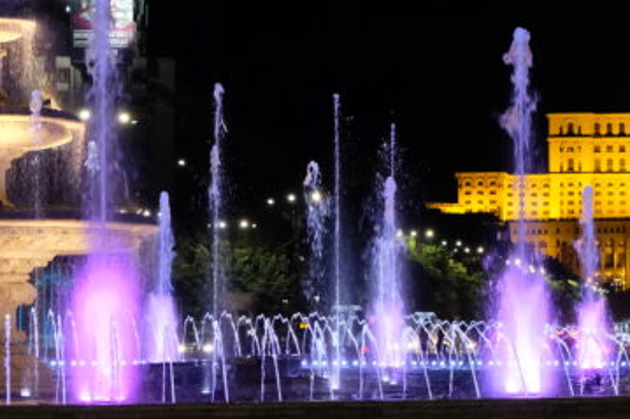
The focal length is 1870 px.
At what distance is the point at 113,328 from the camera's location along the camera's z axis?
34.7 metres

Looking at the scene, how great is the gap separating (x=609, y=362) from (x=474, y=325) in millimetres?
24769

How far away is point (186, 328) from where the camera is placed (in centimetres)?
5135

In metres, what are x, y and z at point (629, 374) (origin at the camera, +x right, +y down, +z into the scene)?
(5.45, 2.86, 32.50)

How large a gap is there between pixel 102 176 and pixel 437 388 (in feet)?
20.2

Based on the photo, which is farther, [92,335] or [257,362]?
[92,335]

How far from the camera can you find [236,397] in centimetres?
2510

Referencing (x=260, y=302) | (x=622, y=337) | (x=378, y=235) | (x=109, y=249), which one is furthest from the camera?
(x=378, y=235)

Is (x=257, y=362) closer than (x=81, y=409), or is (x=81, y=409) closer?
(x=81, y=409)

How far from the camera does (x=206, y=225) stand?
218 feet

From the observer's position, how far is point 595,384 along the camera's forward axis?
26737 mm

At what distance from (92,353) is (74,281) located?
1191 inches

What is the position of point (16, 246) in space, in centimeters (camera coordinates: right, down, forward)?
(-375, 46, 2373)

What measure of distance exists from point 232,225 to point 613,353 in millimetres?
21577

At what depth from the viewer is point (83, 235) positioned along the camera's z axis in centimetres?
2378

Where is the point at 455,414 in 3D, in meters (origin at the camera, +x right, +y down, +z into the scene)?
(1.26, 1.84, 16.87)

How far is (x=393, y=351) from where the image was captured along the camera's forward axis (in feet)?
141

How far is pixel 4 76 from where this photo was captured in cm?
2716

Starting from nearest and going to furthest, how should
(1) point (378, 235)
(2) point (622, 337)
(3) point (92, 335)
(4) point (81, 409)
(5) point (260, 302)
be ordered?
(4) point (81, 409) → (3) point (92, 335) → (2) point (622, 337) → (5) point (260, 302) → (1) point (378, 235)

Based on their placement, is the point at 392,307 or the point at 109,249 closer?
the point at 109,249

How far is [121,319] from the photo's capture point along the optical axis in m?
46.0

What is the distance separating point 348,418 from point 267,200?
56.1 m

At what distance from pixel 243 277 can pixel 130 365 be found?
3309 cm
